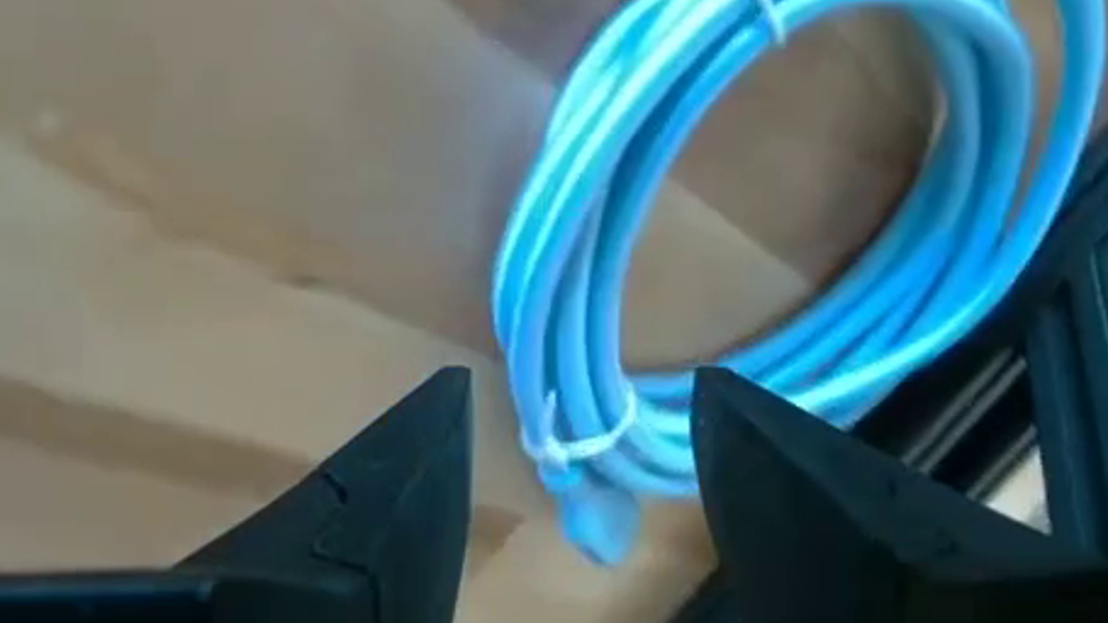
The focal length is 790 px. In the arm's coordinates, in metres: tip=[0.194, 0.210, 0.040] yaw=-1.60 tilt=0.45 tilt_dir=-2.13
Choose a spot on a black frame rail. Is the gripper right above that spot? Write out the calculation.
Black frame rail: pixel (1089, 431)
Spot straight below the gripper: (491, 249)
Error right in the picture ≈ 0.164 m
Error up in the picture ≈ -0.083 m
Picture right, in the arm's axes = (cos(yaw), sin(yaw)) = (cos(-1.60), sin(-1.60)) = (-0.029, -1.000)
Picture up, in the arm's axes = (-sin(yaw), cos(yaw)) = (1.000, -0.029)
Move = error right · picture right + error up · picture up = 0.164 · (-0.029, -1.000) + (-0.083) · (1.000, -0.029) = (-0.088, -0.162) m
Goal = tip + move = (0.194, 0.210) + (-0.088, -0.162) = (0.106, 0.048) m
Length of the move = √((-0.088)² + (-0.162)²) = 0.184 m
Lined up (within 0.02 m)? 0.184 ≥ 0.02, so no
